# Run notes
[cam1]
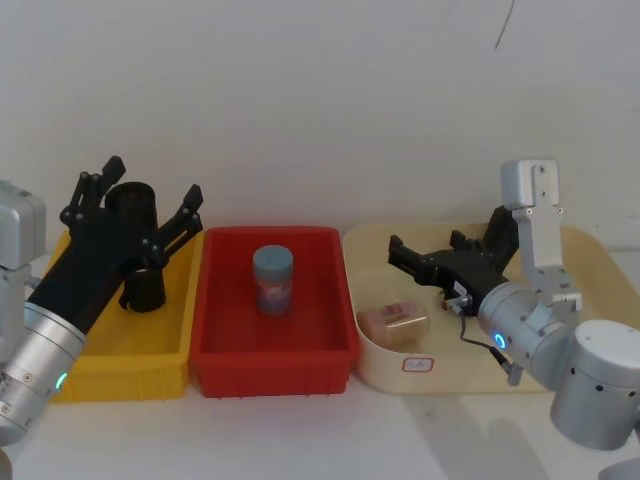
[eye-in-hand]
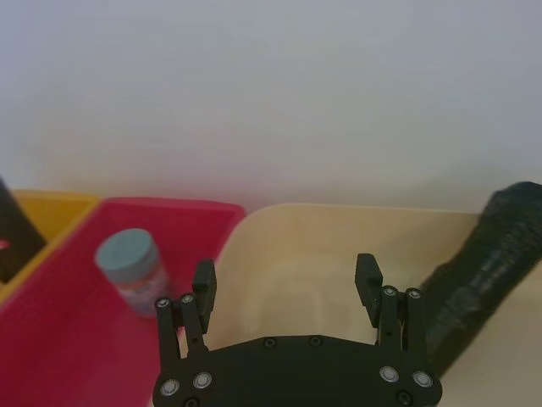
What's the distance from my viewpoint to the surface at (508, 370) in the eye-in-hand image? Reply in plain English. I'd estimate 0.252m.
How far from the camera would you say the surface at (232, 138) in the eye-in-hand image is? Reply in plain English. It's 0.340m away.
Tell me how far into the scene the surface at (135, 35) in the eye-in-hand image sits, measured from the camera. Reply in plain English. I'd estimate 0.290m.
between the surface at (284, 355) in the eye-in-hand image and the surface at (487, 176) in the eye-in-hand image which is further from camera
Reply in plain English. The surface at (487, 176) in the eye-in-hand image.
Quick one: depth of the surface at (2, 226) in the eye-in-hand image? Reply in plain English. Depth: 0.324m.
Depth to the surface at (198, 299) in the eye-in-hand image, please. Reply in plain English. Its depth is about 0.156m.
